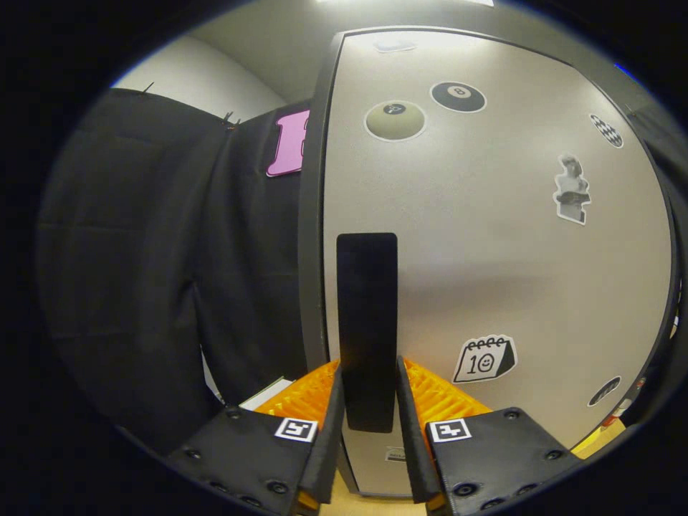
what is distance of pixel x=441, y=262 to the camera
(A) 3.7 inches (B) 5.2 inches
B
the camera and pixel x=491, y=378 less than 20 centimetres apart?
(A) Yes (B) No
A
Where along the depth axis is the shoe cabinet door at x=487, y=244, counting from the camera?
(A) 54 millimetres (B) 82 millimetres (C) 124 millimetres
C
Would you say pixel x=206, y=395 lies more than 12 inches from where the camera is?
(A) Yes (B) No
A
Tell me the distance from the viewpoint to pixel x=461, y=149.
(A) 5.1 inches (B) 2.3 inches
A
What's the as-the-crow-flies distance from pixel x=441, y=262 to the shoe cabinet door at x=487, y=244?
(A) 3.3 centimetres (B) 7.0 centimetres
A
